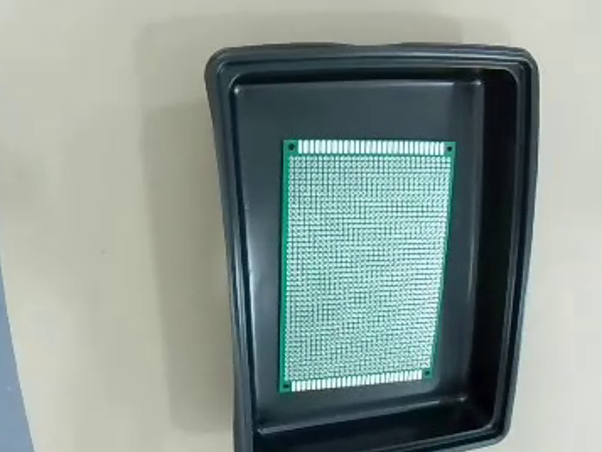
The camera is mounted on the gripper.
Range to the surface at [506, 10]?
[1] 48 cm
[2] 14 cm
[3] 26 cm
3

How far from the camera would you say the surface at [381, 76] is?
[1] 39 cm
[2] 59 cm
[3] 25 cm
3

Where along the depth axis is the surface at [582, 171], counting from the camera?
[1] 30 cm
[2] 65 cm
1

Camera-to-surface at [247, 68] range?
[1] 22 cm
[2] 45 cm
1

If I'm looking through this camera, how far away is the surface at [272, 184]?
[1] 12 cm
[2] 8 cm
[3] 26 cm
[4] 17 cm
3

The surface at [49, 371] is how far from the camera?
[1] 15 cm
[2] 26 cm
2

